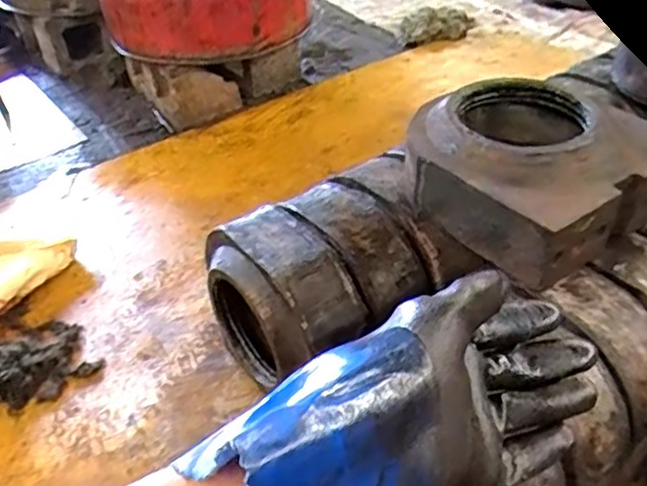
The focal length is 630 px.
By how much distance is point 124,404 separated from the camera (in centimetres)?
107.0

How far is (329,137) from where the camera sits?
1709 mm

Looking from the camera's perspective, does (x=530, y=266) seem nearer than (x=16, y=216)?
Yes

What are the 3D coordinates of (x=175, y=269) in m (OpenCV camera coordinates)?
(-0.316, 0.056, 1.338)

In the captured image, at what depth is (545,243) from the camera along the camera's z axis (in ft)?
2.373

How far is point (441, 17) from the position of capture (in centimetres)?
220.2

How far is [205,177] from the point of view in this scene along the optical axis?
5.159ft

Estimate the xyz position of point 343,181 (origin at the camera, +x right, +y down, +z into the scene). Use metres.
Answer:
(0.032, -0.096, 0.995)

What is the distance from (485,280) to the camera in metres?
0.358

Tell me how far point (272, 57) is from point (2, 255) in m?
0.957

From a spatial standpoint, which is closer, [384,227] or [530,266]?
[530,266]

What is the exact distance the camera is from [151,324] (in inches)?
47.85

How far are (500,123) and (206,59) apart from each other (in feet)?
2.932

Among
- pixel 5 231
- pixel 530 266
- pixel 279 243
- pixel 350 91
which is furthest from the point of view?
pixel 350 91

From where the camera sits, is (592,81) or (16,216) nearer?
(592,81)

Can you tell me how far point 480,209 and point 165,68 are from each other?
3.526 ft

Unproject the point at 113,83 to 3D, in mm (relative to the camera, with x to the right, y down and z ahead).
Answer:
(-634, -480, 1901)

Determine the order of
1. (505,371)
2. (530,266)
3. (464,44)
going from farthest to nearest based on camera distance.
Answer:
1. (464,44)
2. (530,266)
3. (505,371)

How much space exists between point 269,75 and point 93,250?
800mm

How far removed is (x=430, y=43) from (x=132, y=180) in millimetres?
1156

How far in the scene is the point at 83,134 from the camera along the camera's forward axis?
1.794m

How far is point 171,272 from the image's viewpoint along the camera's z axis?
1.333m

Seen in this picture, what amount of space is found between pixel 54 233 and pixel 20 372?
406 millimetres
